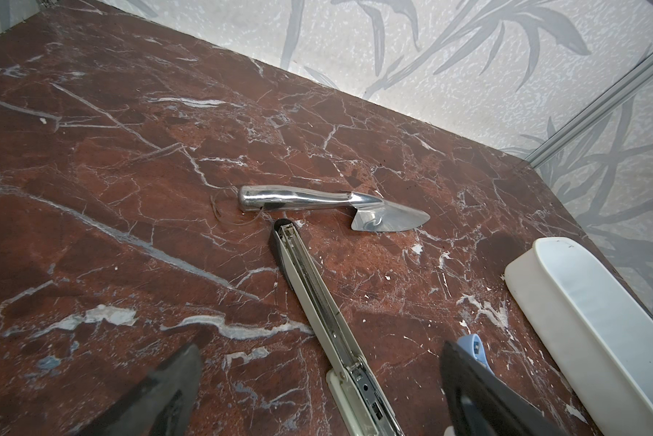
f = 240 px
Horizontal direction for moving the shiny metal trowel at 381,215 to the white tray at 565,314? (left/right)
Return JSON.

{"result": "right"}

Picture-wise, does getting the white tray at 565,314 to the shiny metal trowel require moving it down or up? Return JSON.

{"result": "up"}

